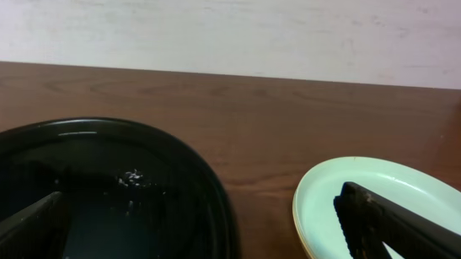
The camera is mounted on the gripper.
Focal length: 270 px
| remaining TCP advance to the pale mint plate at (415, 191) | 0.171 m |
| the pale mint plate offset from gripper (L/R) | right 0.248 m |
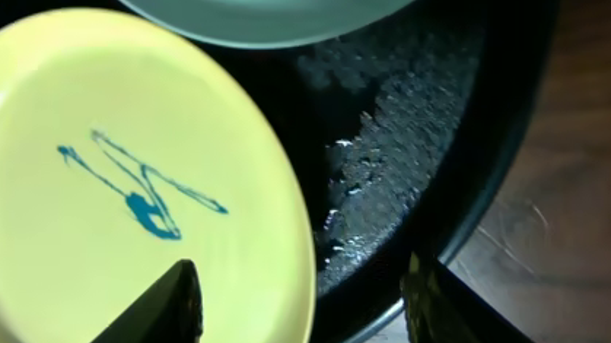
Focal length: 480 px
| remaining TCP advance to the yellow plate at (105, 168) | 0.096 m |
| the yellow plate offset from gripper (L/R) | left 0.076 m |
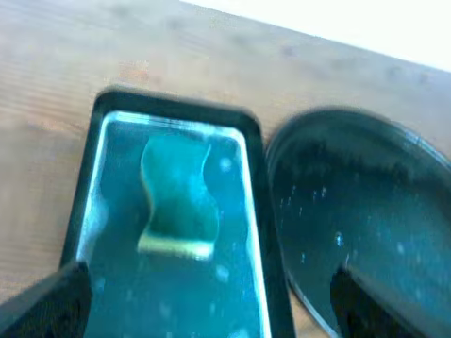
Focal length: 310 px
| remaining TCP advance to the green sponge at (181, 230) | 0.158 m |
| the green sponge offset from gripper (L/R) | left 0.027 m |
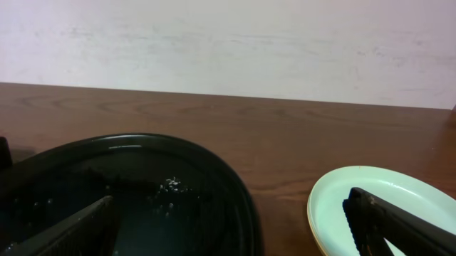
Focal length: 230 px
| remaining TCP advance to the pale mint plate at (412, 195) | 0.171 m |
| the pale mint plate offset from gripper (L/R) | right 0.249 m |
